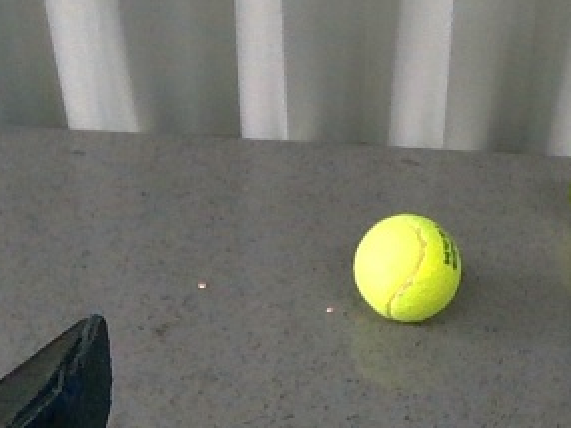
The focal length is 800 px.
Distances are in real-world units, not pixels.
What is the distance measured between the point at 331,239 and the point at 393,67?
0.177 m

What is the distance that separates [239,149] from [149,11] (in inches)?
5.41

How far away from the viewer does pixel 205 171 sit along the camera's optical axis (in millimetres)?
665

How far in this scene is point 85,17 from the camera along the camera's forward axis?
65.9cm

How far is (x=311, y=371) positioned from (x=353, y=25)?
12.65 inches

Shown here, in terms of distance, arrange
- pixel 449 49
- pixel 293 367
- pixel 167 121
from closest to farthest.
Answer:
pixel 293 367 → pixel 449 49 → pixel 167 121

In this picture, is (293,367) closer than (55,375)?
No

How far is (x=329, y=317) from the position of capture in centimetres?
51.2

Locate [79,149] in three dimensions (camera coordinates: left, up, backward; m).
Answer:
(0.173, 0.056, -0.694)

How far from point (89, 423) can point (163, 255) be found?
0.475 meters

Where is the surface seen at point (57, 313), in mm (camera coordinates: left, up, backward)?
(141, -61, -515)

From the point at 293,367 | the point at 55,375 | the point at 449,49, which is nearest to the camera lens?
the point at 55,375

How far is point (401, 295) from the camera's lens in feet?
1.558

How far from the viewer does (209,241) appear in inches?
22.90

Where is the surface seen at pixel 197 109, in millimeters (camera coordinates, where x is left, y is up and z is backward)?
(79, 96, -738)

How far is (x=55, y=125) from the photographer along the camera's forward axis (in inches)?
29.84

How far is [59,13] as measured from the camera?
665 millimetres

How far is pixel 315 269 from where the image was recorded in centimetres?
55.5

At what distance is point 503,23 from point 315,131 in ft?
0.619

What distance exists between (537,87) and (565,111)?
0.105ft

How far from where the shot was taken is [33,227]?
0.596 m

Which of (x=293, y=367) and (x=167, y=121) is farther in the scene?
(x=167, y=121)
